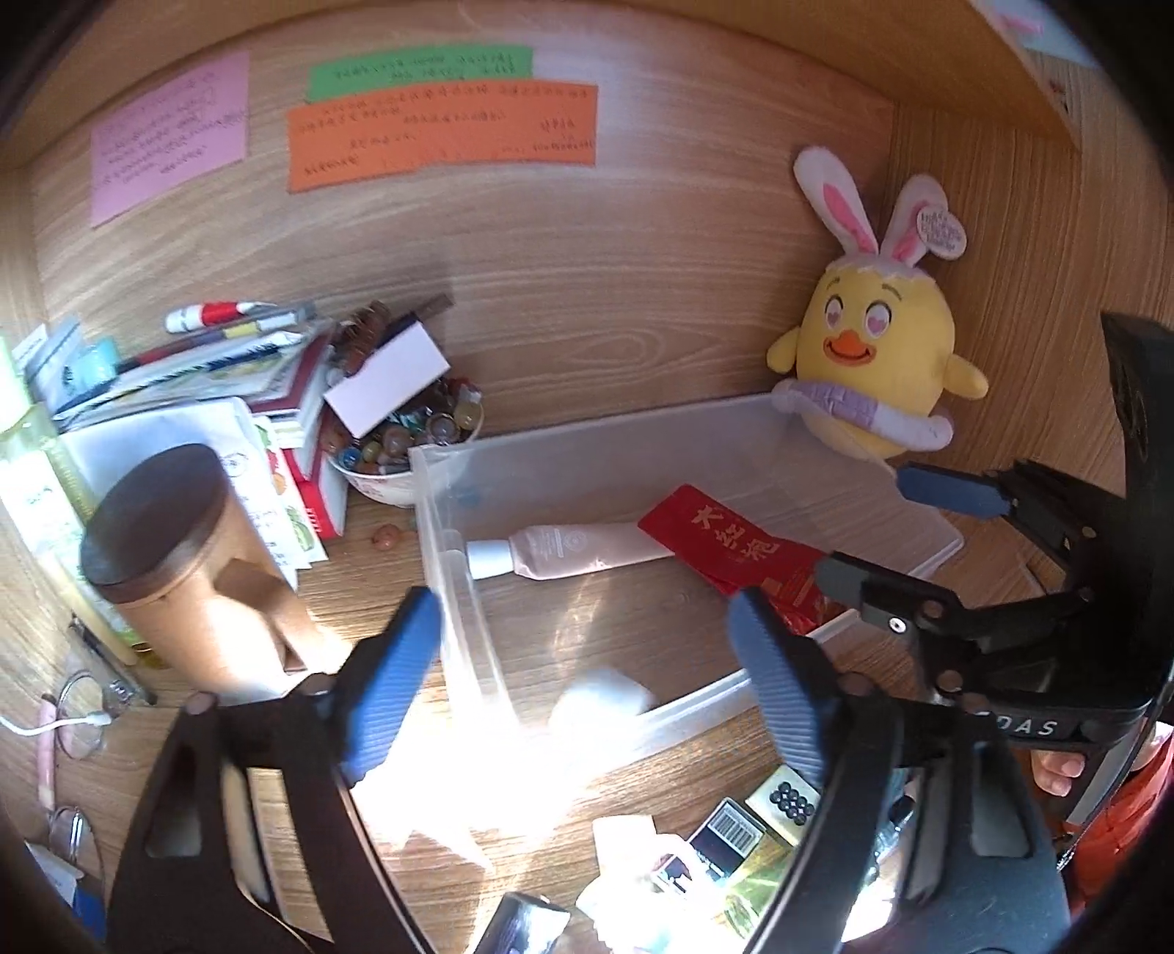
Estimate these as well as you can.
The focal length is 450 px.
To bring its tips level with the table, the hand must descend 3.9 inches.
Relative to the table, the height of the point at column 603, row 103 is 10.2 inches.
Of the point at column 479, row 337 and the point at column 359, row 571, the point at column 359, row 571 is lower.
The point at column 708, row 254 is 5.6 inches above the table.
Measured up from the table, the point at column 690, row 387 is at 0.6 inches.
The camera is 8.2 inches above the table.
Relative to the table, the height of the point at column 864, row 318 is 5.0 inches.
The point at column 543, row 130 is 9.2 inches above the table.
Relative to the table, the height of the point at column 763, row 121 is 10.6 inches.
